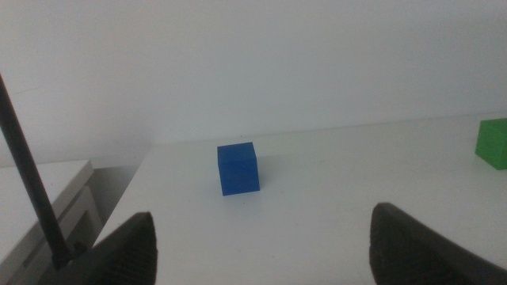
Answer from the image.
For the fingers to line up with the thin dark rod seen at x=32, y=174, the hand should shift 26.6 cm to the left.
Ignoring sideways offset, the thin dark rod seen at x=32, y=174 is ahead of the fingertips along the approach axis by 28.7 cm.
